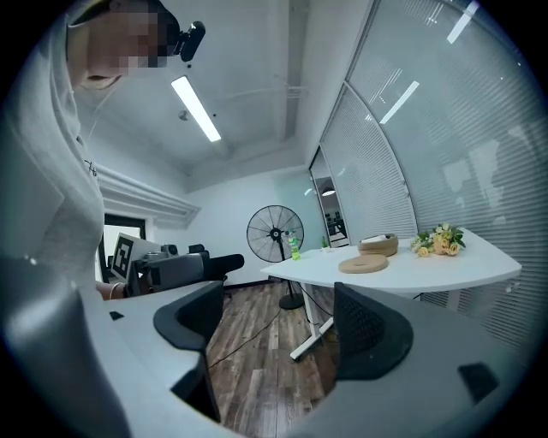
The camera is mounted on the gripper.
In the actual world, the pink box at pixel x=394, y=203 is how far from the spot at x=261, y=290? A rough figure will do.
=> I can't see the pink box here.
So how far away from us is the spot at x=386, y=271 in this picture? A rough figure will do.
=> 37 cm
Which has the lower depth value, the spot at x=268, y=144 or the box at pixel x=378, y=244?
=> The box at pixel x=378, y=244
